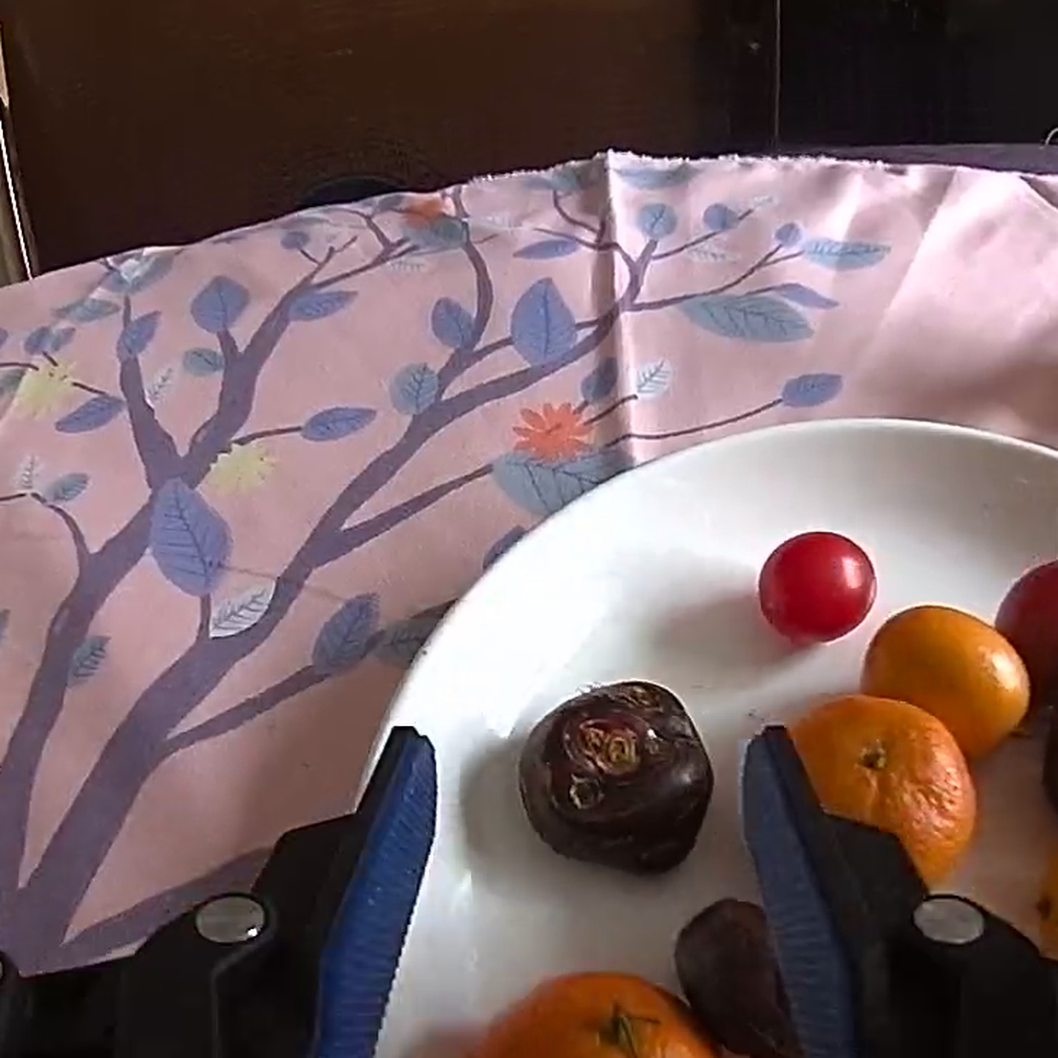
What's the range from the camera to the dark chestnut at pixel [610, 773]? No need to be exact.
approximately 18 cm
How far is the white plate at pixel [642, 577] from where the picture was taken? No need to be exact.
approximately 23 cm
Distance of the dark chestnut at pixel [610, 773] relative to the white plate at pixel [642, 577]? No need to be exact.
approximately 6 cm
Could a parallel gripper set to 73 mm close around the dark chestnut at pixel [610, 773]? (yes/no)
yes
